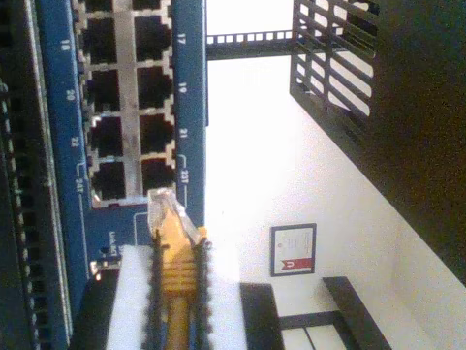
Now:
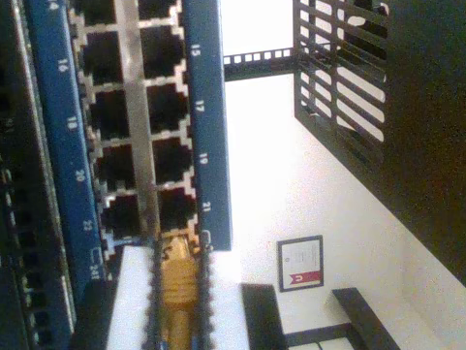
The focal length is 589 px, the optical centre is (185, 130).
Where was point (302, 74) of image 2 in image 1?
[299, 51]
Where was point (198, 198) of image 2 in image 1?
[176, 124]
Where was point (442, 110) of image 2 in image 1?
[424, 83]
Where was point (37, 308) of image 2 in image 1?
[25, 209]
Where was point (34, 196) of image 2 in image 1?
[27, 106]
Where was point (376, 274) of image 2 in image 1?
[367, 265]
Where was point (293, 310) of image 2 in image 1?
[282, 295]
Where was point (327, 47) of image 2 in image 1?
[325, 25]
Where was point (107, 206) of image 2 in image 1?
[93, 125]
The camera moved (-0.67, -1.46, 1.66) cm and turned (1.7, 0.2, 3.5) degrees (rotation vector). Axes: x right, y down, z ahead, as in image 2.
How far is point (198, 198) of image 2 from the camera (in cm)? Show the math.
Match in image 1: (176, 124)
Lens distortion: small
Without the rotation = (176, 124) rotated by (-1.7, -0.2, -3.5) degrees = (174, 142)
Shift in y = 142 − 198 = -56 px
Pixels from centre = 142 − 130 = 12 px
Depth = (focal length × move down − pixels from centre × move ahead) / shift = (589 × (-1.46) − 12 × 1.66) / (-56) = (-859.94 − 19.92) / (-56) = -879.86 / (-56) = 15.7 cm
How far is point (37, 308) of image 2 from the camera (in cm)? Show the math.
Match in image 1: (25, 209)
Lens distortion: small
Without the rotation = (25, 209) rotated by (-1.7, -0.2, -3.5) degrees = (28, 237)
Shift in y = 237 − 308 = -71 px
Pixels from centre = 237 − 130 = 107 px
Depth = (focal length × move down − pixels from centre × move ahead) / shift = (589 × (-1.46) − 107 × 1.66) / (-71) = (-859.94 − 177.62) / (-71) = -1037.56 / (-71) = 14.6 cm
